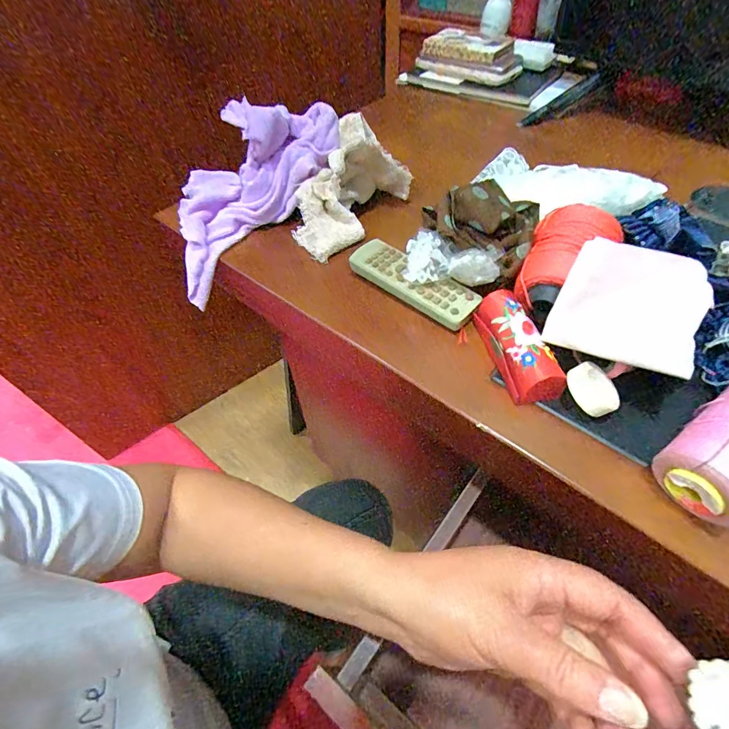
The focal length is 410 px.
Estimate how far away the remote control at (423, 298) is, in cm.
35.1
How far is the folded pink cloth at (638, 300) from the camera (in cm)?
26.4
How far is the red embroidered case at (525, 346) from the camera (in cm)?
30.1
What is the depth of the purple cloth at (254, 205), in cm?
42.3
